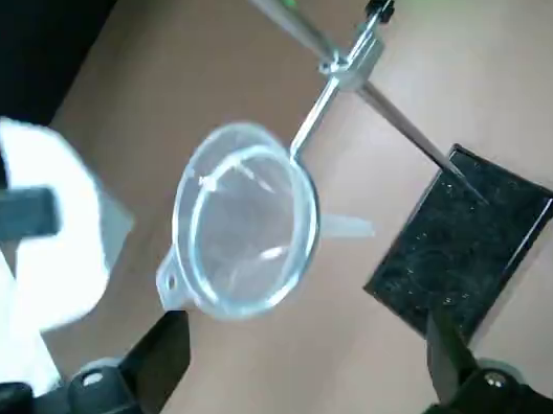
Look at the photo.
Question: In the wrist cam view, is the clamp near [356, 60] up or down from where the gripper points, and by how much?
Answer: Up 0.104 m.

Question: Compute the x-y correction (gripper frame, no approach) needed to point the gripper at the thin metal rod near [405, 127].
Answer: Right 0.051 m and up 0.075 m.

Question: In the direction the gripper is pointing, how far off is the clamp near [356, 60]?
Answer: Around 0.044 m.

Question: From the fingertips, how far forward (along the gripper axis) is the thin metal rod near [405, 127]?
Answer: Around 0.108 m.

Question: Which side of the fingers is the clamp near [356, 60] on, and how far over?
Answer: Right 0.018 m.

